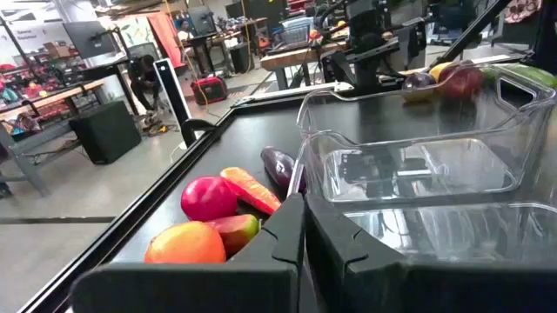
Question: Starting at the gripper's fingertips, how far do you go along each camera axis (x right, y down, z forward) to get to the eggplant? Answer in m as x, y, z.
Answer: [-0.011, -0.014, 0.302]

